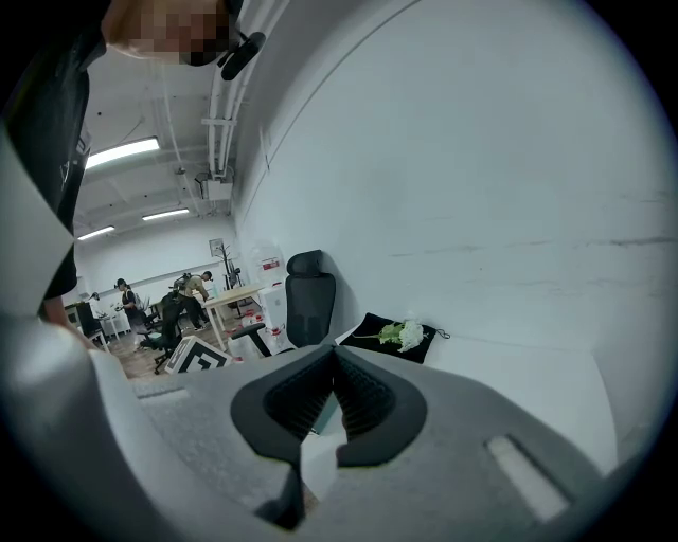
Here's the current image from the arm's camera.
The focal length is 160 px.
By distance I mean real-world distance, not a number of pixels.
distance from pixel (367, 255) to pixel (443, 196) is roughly 403 millimetres
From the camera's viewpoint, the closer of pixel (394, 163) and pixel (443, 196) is pixel (443, 196).
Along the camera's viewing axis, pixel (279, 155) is 1252 millimetres out.
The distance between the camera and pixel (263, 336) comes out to 1431 millimetres.
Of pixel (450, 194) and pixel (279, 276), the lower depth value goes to pixel (450, 194).
